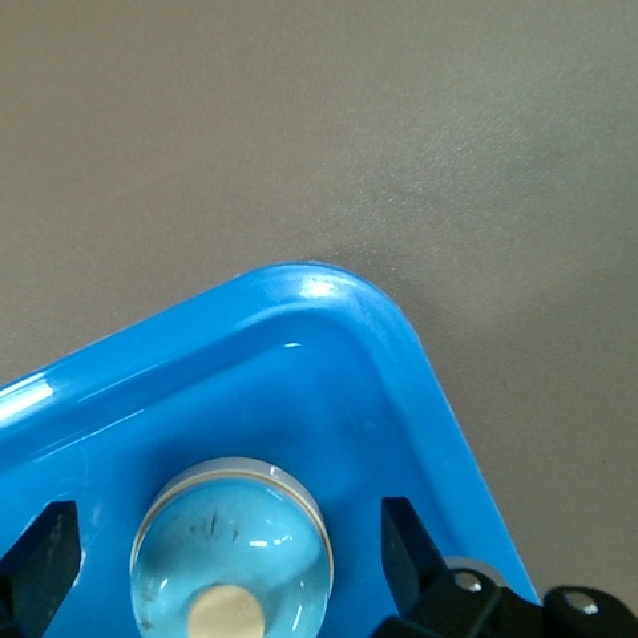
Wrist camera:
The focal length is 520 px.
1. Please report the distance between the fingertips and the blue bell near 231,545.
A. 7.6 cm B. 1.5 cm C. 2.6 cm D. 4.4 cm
C
